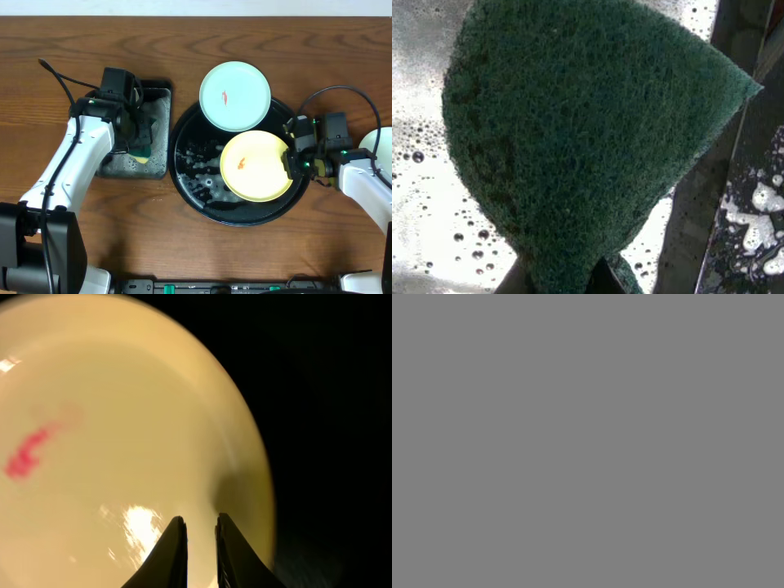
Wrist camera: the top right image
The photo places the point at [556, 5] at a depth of seventy-two millimetres.
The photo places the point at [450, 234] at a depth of one hundred seventy-one millimetres.
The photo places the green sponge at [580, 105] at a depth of seventy-three millimetres.
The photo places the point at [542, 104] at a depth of seventy-three millimetres.
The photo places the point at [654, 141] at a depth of seventy-eight millimetres.
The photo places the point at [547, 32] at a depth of seventy-two millimetres.
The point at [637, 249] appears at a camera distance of one hundred eighty-eight millimetres.
